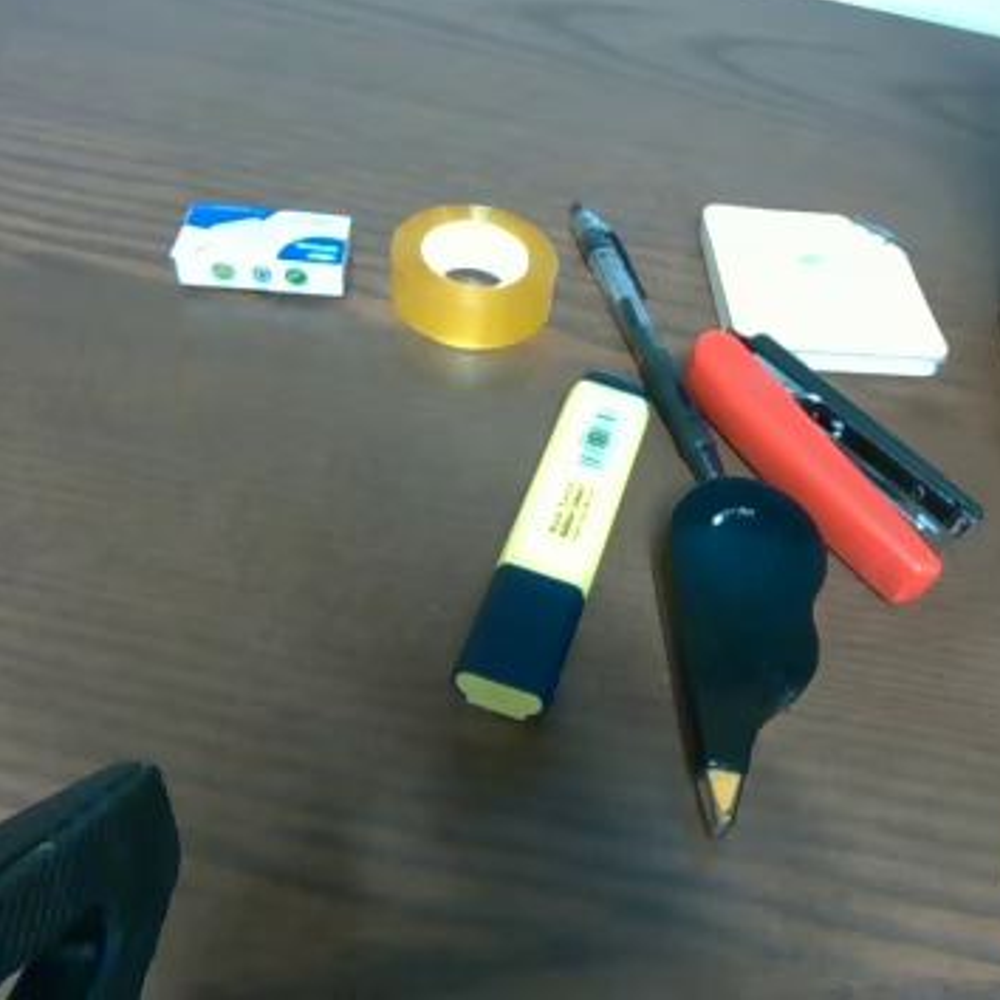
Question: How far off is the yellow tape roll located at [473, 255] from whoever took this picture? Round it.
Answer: 31 cm

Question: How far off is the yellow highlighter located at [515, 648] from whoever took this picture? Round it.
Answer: 22 cm

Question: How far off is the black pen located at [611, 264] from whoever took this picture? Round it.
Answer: 33 cm

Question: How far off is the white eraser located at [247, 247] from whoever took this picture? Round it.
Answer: 29 cm

